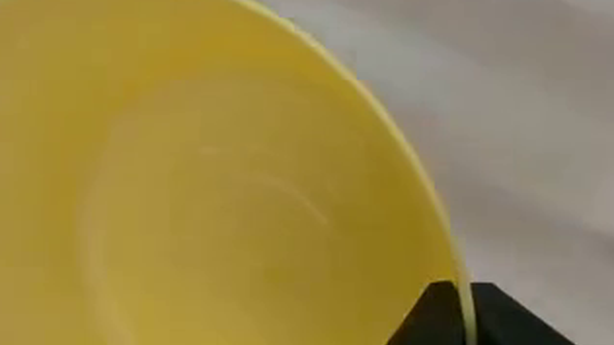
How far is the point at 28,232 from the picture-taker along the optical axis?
160 millimetres

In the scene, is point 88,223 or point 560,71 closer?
point 88,223

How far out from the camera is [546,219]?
28.5 cm

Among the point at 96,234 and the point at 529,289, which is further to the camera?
the point at 529,289

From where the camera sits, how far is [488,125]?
29.4 centimetres

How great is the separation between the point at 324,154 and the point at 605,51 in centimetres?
19.4

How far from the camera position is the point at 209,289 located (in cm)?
15.7

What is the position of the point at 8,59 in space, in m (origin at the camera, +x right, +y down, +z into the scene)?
(-0.057, -0.022, 0.136)

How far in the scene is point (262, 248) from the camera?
0.151 meters

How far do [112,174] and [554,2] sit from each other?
213 mm

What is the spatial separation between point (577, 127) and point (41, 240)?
22.2 centimetres

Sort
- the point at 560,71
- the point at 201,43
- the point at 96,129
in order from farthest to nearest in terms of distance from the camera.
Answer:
the point at 560,71 → the point at 96,129 → the point at 201,43

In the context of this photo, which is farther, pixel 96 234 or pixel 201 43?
pixel 96 234

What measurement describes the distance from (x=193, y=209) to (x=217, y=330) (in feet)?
0.097

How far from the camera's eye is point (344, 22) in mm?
320

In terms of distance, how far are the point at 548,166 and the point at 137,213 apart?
19.6 centimetres

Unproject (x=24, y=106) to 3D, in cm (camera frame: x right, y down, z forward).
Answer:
(-5.8, -1.4, 14.6)

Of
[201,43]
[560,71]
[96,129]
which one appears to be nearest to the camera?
[201,43]

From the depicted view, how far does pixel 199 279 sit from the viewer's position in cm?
15.8

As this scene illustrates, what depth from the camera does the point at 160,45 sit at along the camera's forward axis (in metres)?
0.136

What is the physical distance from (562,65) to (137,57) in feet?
0.679

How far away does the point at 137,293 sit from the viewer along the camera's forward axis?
164 millimetres

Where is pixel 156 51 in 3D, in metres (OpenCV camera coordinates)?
(-0.030, -0.024, 0.138)
